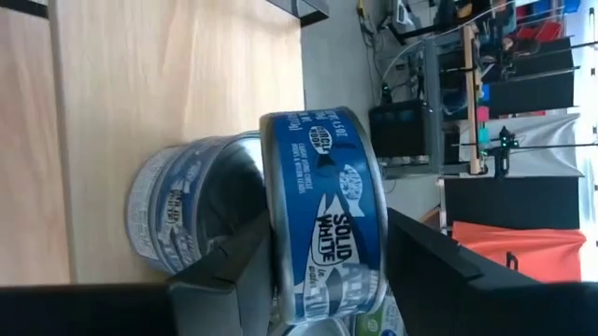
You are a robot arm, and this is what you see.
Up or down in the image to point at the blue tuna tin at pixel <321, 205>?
Up
